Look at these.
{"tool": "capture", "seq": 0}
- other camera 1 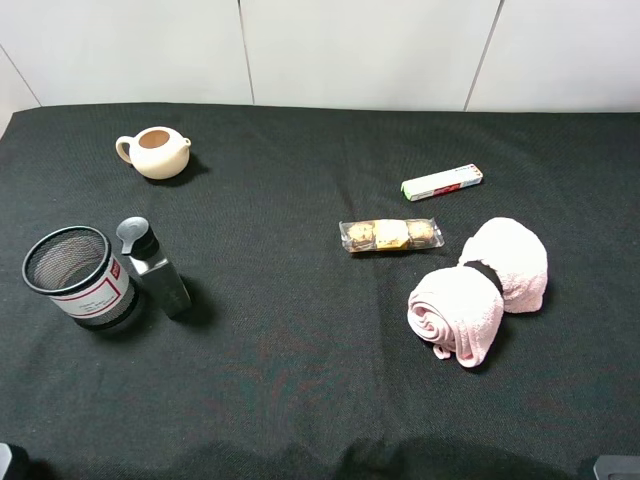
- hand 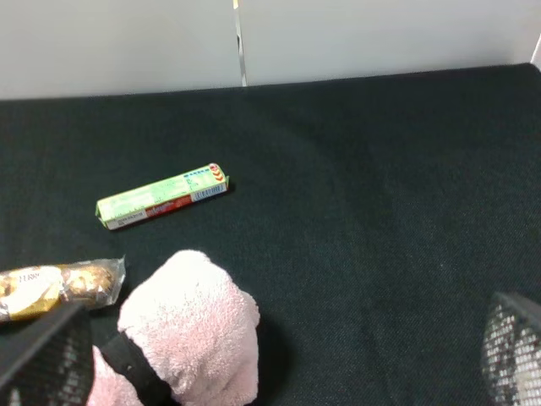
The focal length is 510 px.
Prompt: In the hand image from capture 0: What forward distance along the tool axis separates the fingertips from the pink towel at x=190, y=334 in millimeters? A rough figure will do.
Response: Around 190 mm.

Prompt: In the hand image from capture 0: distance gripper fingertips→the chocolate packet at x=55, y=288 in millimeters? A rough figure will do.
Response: Around 365 mm.

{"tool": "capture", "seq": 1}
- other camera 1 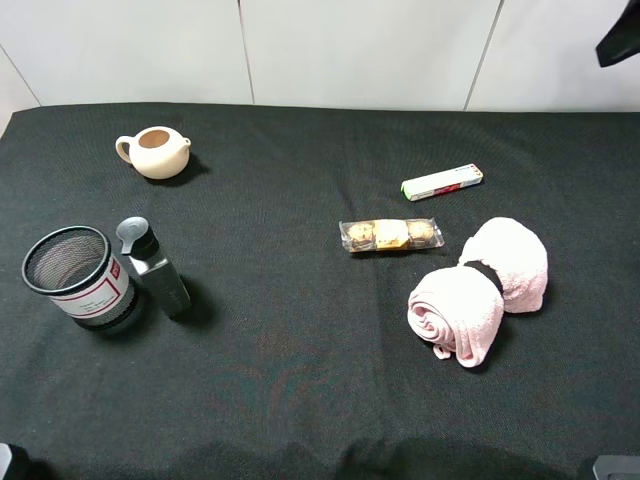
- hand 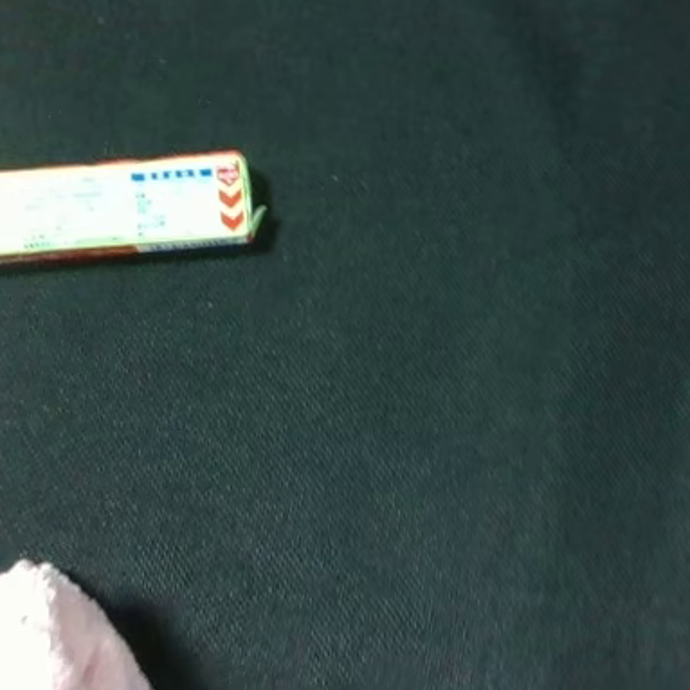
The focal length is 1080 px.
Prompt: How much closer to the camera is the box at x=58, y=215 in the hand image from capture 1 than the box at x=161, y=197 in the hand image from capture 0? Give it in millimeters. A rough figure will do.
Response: 142 mm.

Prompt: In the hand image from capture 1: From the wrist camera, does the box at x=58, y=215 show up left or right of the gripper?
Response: Left.

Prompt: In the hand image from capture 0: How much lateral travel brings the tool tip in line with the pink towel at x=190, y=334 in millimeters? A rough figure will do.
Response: 57 mm left.

